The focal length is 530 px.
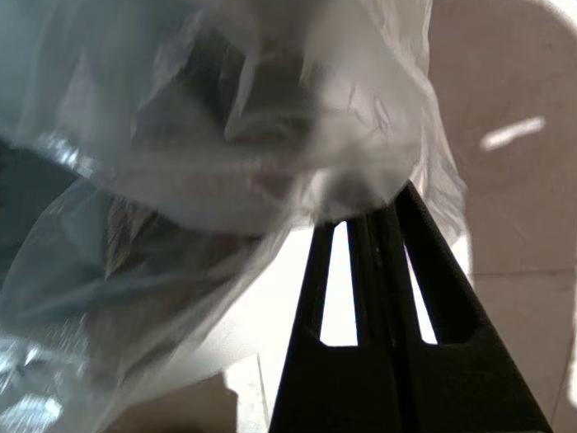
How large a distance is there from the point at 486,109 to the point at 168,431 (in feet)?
1.491

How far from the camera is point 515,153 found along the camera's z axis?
0.402 metres

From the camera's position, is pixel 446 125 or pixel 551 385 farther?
pixel 551 385

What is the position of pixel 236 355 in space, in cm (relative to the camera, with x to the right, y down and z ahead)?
(-4.9, 13.3, 52.0)

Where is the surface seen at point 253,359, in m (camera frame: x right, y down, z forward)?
(-0.033, 0.137, 0.523)

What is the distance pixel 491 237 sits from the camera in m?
0.442

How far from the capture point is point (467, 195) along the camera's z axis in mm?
424

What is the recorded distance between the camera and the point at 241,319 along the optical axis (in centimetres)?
49.7

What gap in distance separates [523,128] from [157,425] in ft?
1.520

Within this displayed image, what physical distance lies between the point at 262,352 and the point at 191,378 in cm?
7.9

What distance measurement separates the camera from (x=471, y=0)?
344 mm

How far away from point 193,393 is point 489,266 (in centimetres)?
31.6

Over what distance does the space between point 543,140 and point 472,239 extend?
100 millimetres

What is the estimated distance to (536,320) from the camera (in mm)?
488

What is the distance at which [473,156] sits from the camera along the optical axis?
40.5cm

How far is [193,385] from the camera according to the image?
1.782 ft

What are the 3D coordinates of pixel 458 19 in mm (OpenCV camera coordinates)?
(116, -134, 351)

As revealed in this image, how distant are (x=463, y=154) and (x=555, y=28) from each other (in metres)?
0.109

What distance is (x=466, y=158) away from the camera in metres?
0.406
